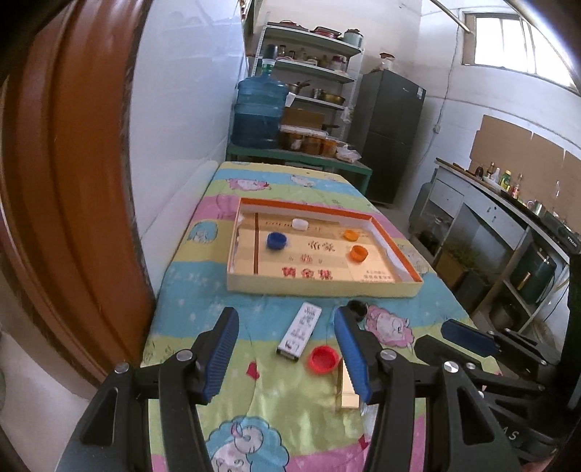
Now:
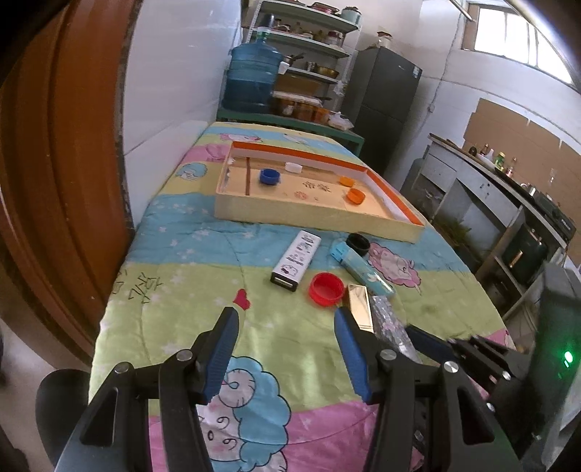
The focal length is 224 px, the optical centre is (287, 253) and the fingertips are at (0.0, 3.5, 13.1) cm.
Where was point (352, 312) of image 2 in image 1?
[342, 382]
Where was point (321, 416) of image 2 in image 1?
[313, 460]
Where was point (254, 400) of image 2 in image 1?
[261, 448]
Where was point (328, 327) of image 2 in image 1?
[322, 391]
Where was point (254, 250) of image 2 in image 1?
[262, 325]
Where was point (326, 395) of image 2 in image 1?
[317, 445]
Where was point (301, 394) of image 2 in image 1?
[297, 444]
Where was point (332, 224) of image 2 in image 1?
[333, 292]
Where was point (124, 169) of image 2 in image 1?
[141, 250]
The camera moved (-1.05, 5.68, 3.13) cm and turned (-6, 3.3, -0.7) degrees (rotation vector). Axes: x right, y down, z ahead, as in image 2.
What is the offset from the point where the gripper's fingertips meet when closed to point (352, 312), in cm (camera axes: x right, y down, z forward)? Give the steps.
Same point in image 1: (342, 382)
Lens distortion: too large to triangulate
Depth by eye ≈ 16.7 cm
Right of the camera ≈ 5.2 cm
Down from the camera ≈ 4.7 cm
From the fingertips = (right, down, depth) − fingertips = (5.2, 4.7, 16.7) − (0.0, 3.5, 13.1) = (5.2, 1.2, 3.6) cm
Would the fingertips close on that exact spot? no
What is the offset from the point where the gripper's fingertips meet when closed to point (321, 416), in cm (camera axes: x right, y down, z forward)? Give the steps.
Same point in image 1: (313, 460)
Lens distortion: too large to triangulate
Depth by eye ≈ 11.5 cm
Right of the camera ≈ 2.2 cm
Down from the camera ≈ 10.6 cm
From the fingertips = (right, down, depth) − fingertips = (2.2, 10.6, 11.5) − (0.0, 3.5, 13.1) = (2.2, 7.1, -1.6) cm
Would the fingertips close on that exact spot? no
